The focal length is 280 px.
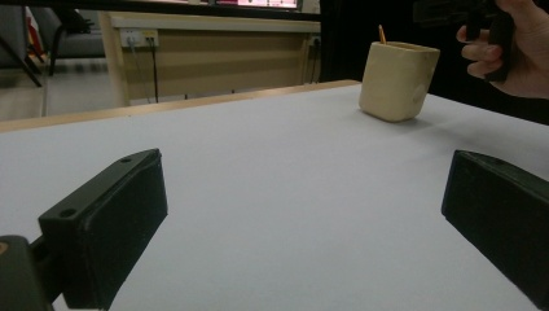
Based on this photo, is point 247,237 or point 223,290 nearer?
point 223,290

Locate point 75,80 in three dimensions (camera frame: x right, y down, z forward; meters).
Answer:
(-1.992, -0.748, 2.792)

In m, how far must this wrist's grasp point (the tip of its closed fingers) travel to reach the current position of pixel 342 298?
0.109

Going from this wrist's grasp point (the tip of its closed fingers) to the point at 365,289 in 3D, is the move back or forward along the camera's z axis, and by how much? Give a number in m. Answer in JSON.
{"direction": "forward", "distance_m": 0.066}

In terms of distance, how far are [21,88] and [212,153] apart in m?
3.160

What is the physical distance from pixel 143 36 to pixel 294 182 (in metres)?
1.430

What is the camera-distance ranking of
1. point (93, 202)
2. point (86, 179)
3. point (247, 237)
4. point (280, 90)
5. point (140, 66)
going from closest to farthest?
point (93, 202) < point (247, 237) < point (86, 179) < point (280, 90) < point (140, 66)

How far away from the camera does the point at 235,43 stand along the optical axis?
1.650 m

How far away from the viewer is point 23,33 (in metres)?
2.633

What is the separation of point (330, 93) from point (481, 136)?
26.1cm

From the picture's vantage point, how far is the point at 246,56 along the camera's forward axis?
5.678ft

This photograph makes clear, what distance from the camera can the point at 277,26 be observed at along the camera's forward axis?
1.711m

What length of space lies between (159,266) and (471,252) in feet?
0.748

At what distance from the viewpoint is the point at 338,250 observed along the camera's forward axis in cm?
20.5

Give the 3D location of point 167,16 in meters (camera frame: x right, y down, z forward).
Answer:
(-0.533, -0.695, 1.392)

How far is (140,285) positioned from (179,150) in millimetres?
169

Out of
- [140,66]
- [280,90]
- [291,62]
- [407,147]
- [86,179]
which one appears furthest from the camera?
[291,62]

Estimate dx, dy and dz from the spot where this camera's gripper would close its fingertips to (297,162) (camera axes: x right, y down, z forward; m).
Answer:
(0.015, 0.006, 0.200)

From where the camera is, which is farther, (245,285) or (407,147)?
(407,147)

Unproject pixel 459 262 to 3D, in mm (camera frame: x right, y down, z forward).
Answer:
(134, 78, 203)

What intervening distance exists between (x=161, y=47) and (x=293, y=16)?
69.4cm

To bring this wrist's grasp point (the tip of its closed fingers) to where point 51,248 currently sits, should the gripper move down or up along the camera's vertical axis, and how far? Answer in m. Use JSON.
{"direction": "down", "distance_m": 0.017}

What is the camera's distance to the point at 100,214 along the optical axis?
62mm

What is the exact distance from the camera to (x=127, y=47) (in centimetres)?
136.9

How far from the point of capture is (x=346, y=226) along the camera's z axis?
8.99 inches

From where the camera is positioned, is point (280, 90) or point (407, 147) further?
point (280, 90)

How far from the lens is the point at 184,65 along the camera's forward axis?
5.099 feet
